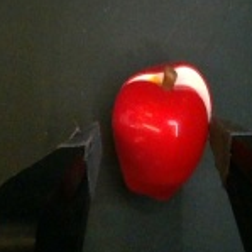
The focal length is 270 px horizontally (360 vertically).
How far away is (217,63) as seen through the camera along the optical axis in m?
0.19

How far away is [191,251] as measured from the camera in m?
0.19

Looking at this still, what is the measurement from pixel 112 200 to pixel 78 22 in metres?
0.10

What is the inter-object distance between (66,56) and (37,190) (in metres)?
0.11

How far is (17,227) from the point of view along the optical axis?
7.4 cm

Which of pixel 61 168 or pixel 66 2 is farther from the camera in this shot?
pixel 66 2

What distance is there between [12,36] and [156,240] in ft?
0.48

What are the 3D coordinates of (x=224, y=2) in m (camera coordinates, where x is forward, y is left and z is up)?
(0.190, -0.073, 0.069)

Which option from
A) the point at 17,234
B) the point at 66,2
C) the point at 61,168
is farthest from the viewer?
the point at 66,2

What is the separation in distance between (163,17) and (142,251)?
0.414 feet

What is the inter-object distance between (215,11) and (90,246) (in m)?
0.16

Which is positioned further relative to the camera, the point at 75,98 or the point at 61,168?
the point at 75,98

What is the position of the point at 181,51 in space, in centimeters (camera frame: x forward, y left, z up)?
(19.0, -4.1, 4.1)

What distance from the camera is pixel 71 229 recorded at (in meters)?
0.11

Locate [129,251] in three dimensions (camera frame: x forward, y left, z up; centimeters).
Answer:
(19.2, -0.3, -6.6)

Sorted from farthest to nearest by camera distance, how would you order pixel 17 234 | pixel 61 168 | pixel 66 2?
pixel 66 2
pixel 61 168
pixel 17 234

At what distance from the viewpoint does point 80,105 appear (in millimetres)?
187

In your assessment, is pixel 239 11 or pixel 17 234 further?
pixel 239 11

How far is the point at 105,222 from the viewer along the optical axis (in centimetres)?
19.0

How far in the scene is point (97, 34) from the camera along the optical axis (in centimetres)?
18.7

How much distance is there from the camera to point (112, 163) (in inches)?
7.45

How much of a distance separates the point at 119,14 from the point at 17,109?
0.282 feet

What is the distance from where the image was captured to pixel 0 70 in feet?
0.61
